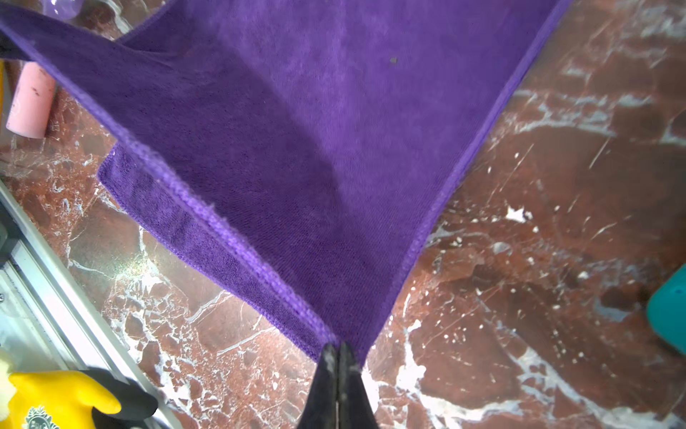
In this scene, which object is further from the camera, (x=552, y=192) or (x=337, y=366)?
(x=552, y=192)

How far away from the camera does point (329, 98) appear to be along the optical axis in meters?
0.176

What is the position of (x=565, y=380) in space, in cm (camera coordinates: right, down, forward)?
(14.9, 9.9, 15.5)

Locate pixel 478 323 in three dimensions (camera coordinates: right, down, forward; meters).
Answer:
(0.100, 0.070, 0.168)

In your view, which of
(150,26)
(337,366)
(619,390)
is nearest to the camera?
(337,366)

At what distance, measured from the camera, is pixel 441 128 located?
0.538 ft

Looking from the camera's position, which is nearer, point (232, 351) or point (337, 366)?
point (337, 366)

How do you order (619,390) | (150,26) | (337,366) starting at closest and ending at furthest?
(337,366) → (619,390) → (150,26)

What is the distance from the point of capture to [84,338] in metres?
0.252

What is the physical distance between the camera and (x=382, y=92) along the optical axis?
0.170 m

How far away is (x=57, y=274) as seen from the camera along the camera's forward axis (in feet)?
0.861

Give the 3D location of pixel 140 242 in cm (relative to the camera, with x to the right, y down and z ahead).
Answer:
(-18.9, 2.4, 23.7)

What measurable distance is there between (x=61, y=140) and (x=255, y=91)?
25.7 cm

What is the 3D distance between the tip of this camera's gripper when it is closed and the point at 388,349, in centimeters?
10.5

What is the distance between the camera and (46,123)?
0.879 feet

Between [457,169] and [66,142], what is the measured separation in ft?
1.283

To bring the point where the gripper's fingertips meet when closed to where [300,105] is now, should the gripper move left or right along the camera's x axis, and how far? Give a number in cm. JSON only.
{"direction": "left", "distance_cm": 2.4}

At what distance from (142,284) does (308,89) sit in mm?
231

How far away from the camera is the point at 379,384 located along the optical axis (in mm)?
182

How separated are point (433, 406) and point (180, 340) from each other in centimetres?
22.1

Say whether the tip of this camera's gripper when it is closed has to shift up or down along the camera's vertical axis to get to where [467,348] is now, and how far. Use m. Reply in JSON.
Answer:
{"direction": "down", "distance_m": 0.036}

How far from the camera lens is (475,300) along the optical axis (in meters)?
0.168

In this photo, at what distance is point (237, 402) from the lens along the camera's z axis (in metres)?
0.209

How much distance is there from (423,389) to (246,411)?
148 mm

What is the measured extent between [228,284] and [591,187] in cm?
26.3

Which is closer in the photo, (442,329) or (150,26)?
(442,329)

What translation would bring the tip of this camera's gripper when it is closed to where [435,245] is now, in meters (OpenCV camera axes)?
(0.075, -0.030, 0.081)
